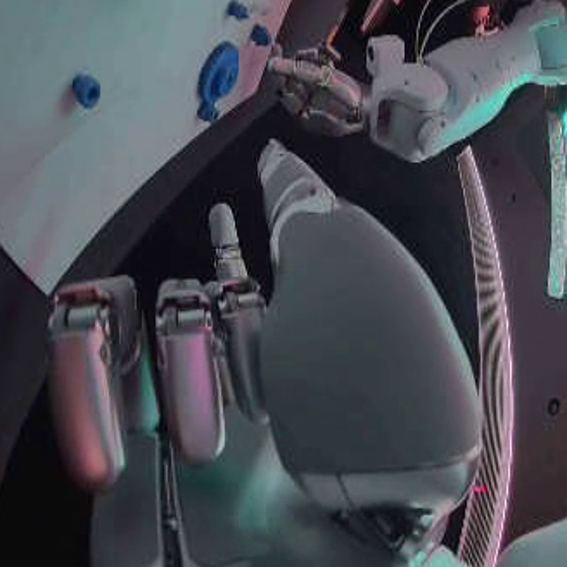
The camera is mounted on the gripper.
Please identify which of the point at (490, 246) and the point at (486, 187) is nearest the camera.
The point at (490, 246)
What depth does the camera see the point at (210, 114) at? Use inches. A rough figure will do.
10 inches
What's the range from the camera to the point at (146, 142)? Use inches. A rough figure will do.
7 inches
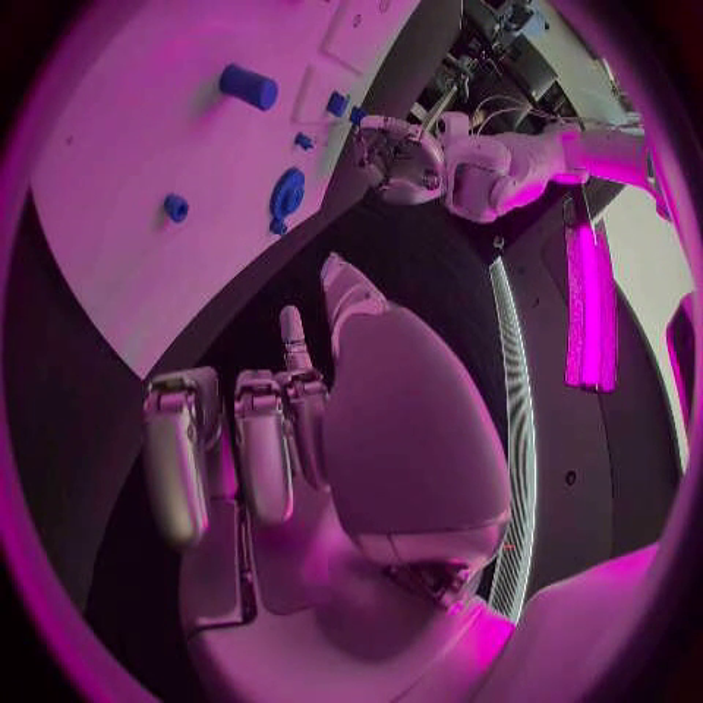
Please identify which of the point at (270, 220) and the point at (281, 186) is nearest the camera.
The point at (281, 186)
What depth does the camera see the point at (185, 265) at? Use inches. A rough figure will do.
6 inches
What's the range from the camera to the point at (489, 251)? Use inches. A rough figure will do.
81 inches
